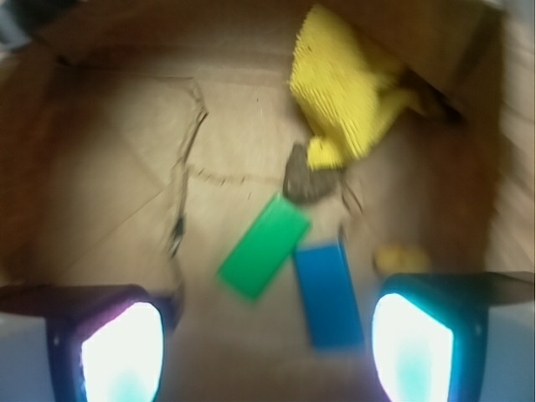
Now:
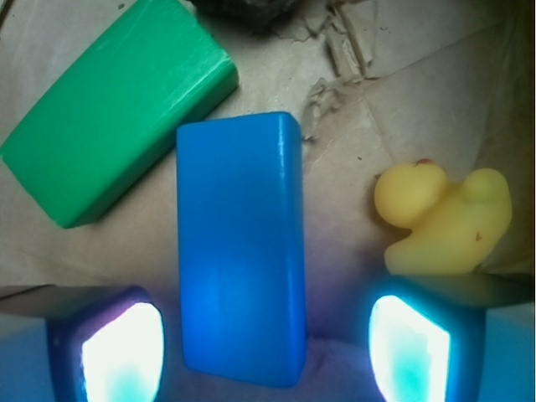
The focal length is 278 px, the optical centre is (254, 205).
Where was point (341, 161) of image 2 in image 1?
[359, 249]
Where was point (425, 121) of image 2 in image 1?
[393, 224]
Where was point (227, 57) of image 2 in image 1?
[308, 221]
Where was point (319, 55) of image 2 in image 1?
[341, 206]
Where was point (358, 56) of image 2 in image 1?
[358, 204]
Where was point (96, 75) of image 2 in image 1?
[256, 237]
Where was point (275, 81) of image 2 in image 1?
[324, 221]
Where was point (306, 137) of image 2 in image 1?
[342, 243]
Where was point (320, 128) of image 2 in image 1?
[348, 237]
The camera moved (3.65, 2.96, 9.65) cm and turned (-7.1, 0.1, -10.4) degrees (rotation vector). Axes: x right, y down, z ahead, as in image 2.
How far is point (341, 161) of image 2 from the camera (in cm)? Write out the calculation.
Same point in image 1: (359, 249)
Lens distortion: small
With the camera's turn undone = (359, 249) rotated by (7.1, -0.1, 10.4) degrees = (350, 232)
Parallax in y = 232 - 161 = 71 px
Pixels from centre = 232 - 205 = 27 px
Depth = (focal length * move down - pixels from centre * move ahead) / parallax = (278 * 2.96 - 27 * 9.65) / 71 = (822.88 - 260.55) / 71 = 562.33 / 71 = 7.9 cm
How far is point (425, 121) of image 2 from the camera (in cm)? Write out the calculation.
Same point in image 1: (393, 224)
Lens distortion: too large to triangulate
Estimated depth ≈ 7.4 cm
